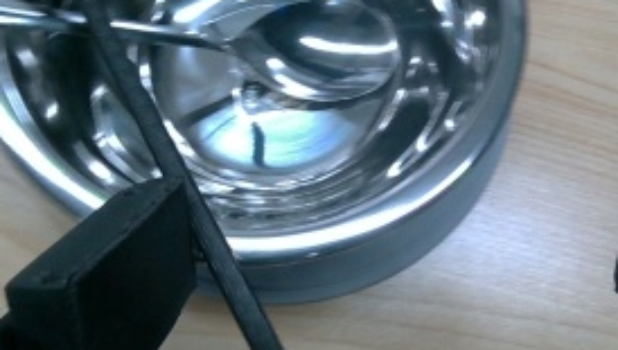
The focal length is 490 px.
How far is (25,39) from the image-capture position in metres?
0.125

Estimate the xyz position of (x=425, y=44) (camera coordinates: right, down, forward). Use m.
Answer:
(0.037, -0.041, 0.152)

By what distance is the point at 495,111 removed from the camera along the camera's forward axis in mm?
113

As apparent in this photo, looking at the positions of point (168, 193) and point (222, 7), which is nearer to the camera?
point (168, 193)

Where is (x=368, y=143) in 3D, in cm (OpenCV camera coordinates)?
(1.9, -1.0, 15.3)

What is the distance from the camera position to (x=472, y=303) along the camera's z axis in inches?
5.86

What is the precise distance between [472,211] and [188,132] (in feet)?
0.311

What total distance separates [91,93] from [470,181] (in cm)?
11.7

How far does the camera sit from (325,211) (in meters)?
0.112

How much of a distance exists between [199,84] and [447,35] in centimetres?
8.0

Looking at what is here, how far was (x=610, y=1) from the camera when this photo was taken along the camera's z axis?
0.589 ft

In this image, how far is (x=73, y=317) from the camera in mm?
62

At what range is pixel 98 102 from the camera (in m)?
0.145

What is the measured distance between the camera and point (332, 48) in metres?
0.155

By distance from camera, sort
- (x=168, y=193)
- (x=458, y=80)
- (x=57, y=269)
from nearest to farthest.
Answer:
(x=57, y=269)
(x=168, y=193)
(x=458, y=80)

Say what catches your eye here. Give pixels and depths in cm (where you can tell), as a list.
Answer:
- thin black stick [143, 125]
- metal spoon [323, 44]: 15.5 cm
- shiny steel bowl [492, 35]: 12.2 cm

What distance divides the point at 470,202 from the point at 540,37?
72mm

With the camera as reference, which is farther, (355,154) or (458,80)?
(355,154)
